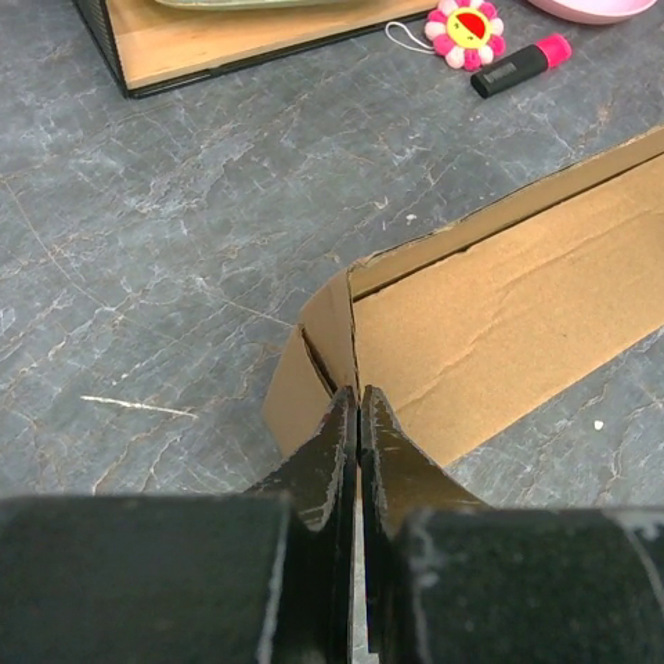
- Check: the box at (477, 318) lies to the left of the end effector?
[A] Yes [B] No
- [B] No
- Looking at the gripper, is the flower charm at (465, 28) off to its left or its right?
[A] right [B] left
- [A] right
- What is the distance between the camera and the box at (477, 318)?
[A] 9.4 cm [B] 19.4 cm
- [B] 19.4 cm
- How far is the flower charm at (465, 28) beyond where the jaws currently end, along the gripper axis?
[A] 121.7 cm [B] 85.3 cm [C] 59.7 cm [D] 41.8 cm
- [D] 41.8 cm
